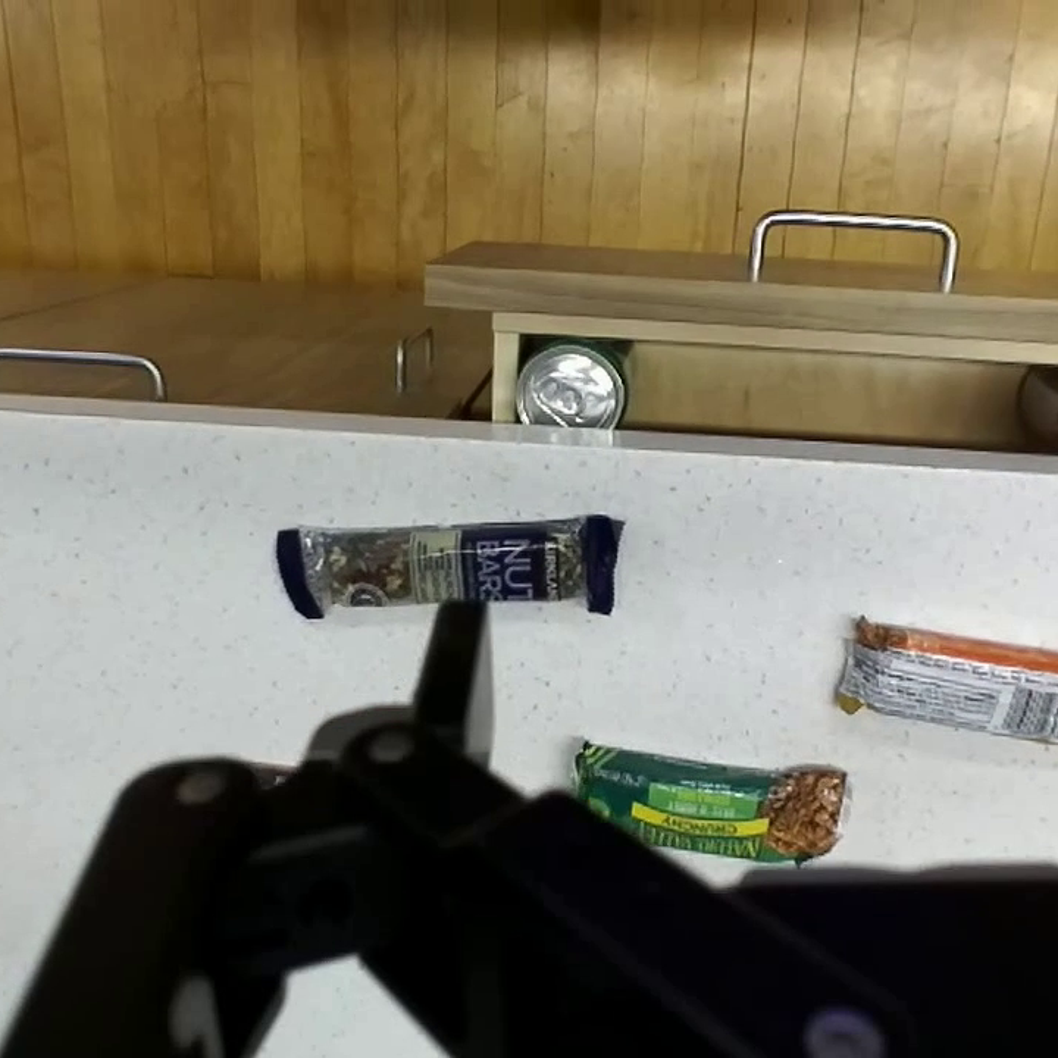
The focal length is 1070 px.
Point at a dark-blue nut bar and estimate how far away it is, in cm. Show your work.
Pixel: (448, 567)
Edge pixels: (277, 570), (616, 563)
Apparent span = sqrt((616 - 277)^2 + (570 - 563)^2) = 339 px
True span: about 16.2 cm
Distance = focal length * true span / apparent span = 1070 * 16.2 / 339 = 51.1 cm
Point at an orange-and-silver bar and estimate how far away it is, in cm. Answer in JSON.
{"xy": [955, 684], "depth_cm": 48.7}
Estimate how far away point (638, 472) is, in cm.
49.0
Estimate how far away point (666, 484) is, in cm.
49.1
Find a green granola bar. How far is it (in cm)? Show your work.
Pixel: (714, 800)
Edge pixels: (702, 852), (711, 763)
Apparent span = sqrt((711 - 702)^2 + (852 - 763)^2) = 89 px
True span: about 4.3 cm
Distance = focal length * true span / apparent span = 1070 * 4.3 / 89 = 51.7 cm
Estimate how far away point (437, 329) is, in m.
0.964
